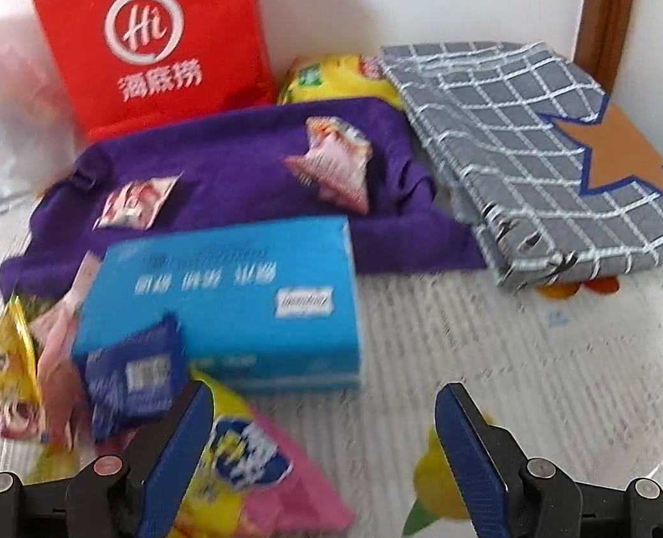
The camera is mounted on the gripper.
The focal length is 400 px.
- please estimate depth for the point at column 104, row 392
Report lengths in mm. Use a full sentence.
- The range from the camera to the point at column 104, row 392 is 149 mm.
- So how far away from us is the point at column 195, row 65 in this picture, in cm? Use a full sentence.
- The depth of the point at column 195, row 65 is 34.6 cm.
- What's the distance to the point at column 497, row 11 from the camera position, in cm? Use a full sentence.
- The point at column 497, row 11 sits 42.0 cm from the camera.
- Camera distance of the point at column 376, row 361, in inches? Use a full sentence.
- In this image, the depth of the point at column 376, row 361 is roughly 8.9 in.
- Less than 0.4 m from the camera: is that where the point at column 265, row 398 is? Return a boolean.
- true
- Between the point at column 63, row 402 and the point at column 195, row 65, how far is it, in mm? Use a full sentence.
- A straight line from the point at column 195, row 65 to the point at column 63, row 402 would be 330 mm long.
